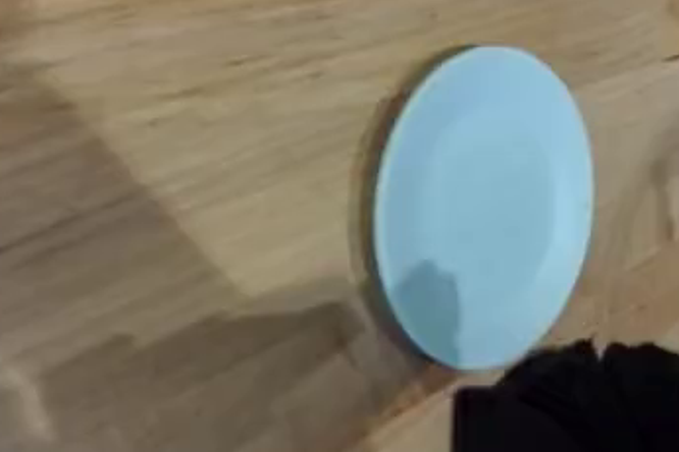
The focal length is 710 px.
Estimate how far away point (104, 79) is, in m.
0.17
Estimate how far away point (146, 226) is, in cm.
17.9
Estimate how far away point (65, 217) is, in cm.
16.6
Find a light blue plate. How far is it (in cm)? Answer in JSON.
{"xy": [487, 177], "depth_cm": 25.8}
